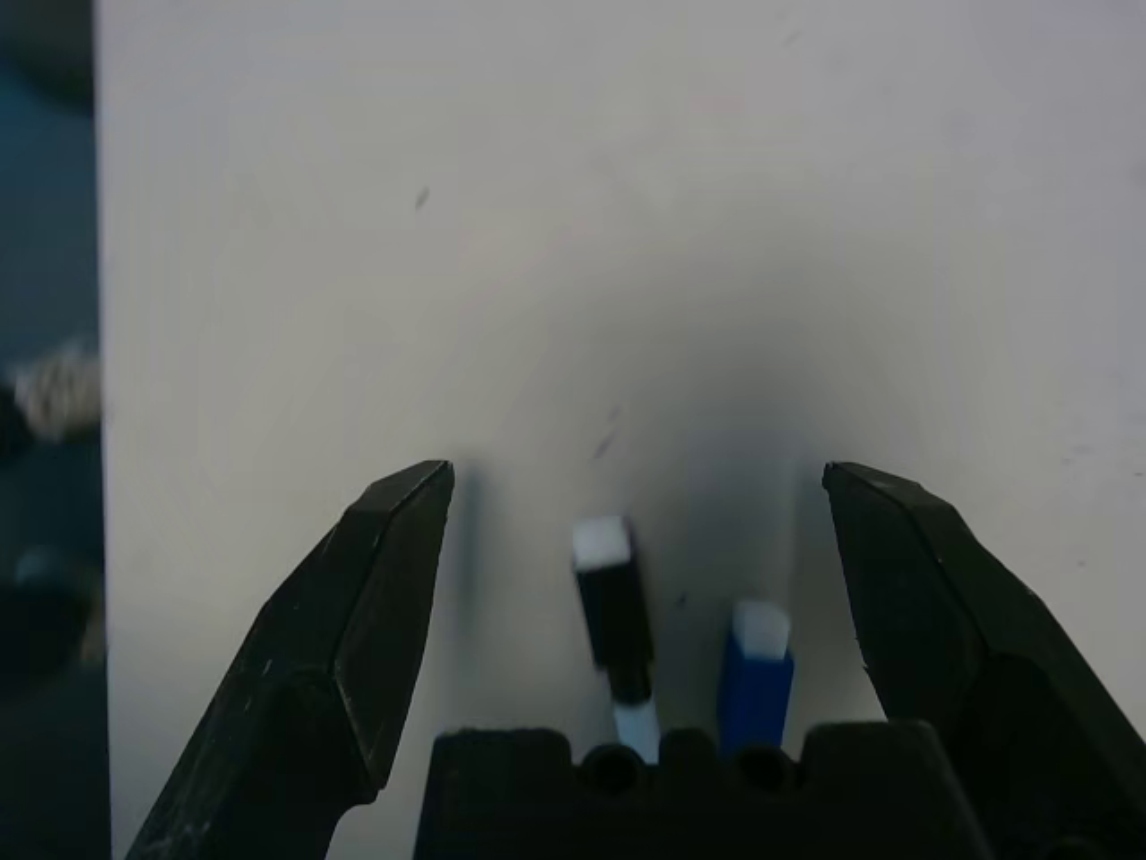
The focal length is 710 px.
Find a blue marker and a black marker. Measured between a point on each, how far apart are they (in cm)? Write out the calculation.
Blue marker: pixel (756, 674), depth: about 14.3 cm
Black marker: pixel (618, 627), depth: about 14.9 cm
Difference across the image: about 2.9 cm
Depth difference = 14.9 - 14.3 = 0.6 cm
Distance = sqrt(difference across the image^2 + depth difference^2) = sqrt(2.9^2 + 0.6^2) = 3.0 cm
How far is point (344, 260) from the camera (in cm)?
13.3
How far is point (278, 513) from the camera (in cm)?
14.4
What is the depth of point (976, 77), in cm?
12.8
